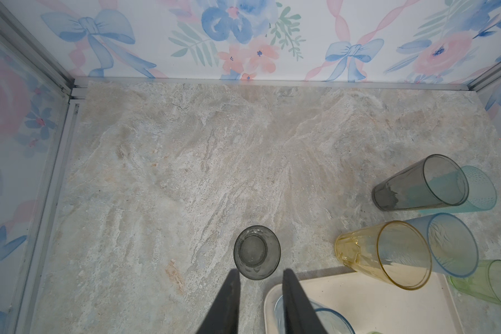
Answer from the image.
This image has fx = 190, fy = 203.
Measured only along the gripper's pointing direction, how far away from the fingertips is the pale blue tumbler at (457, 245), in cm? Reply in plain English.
The pale blue tumbler at (457, 245): 15.2 centimeters.
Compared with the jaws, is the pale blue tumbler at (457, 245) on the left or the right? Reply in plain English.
Right, as far as I can tell.
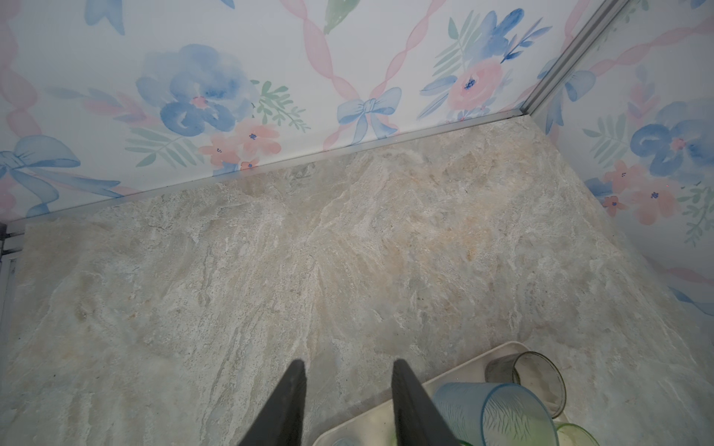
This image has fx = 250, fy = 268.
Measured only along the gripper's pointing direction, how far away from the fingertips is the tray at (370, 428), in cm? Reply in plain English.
The tray: 13.3 centimeters.
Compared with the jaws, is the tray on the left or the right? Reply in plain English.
Right, as far as I can tell.
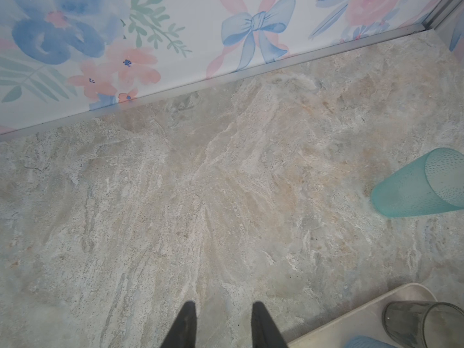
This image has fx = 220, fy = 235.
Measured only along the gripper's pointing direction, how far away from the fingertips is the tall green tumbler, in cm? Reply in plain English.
The tall green tumbler: 19.3 centimeters.
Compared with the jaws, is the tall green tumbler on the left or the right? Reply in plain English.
Right, as far as I can tell.
